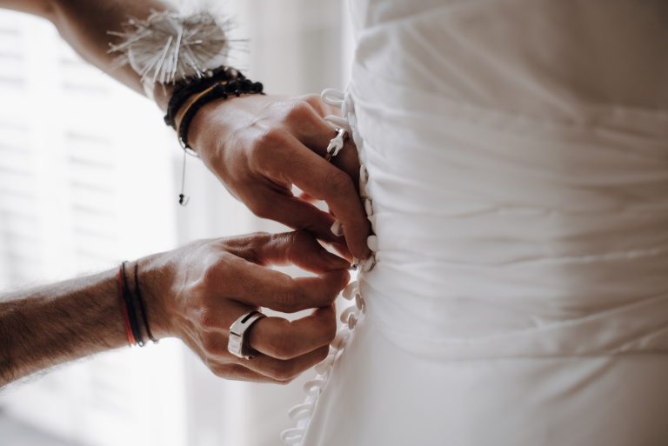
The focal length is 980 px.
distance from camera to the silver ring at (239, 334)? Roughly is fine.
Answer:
577mm.
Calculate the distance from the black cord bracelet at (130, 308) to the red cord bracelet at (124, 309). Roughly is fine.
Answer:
6mm.
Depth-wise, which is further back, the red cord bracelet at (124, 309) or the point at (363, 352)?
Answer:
The red cord bracelet at (124, 309).
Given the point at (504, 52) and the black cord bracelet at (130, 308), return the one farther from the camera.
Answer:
The black cord bracelet at (130, 308).
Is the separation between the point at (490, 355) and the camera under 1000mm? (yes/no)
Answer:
Yes.
